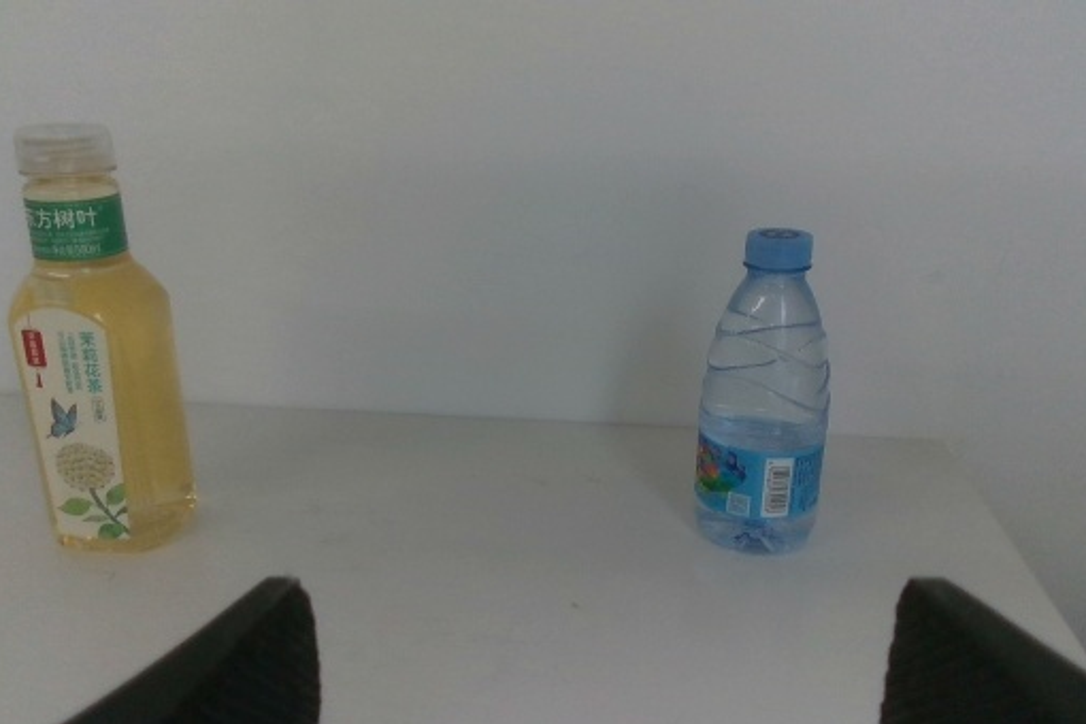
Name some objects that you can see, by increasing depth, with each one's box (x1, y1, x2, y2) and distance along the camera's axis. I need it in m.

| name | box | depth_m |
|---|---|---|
| yellow tea bottle | [9, 124, 196, 552] | 0.441 |
| blue plastic water bottle | [696, 228, 830, 554] | 0.474 |

